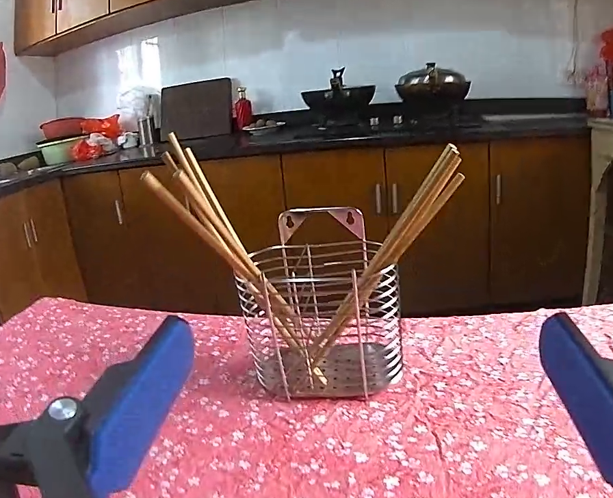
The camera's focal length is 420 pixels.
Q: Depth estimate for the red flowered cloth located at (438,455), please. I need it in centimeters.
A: 29.9 cm or so.
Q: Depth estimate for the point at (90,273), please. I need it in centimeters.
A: 192.8 cm or so.
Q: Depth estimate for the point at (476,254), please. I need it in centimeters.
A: 149.2 cm or so.
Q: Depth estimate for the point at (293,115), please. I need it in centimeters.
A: 200.7 cm or so.
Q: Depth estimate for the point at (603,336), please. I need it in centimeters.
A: 39.0 cm or so.
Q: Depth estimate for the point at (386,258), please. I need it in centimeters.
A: 35.7 cm or so.
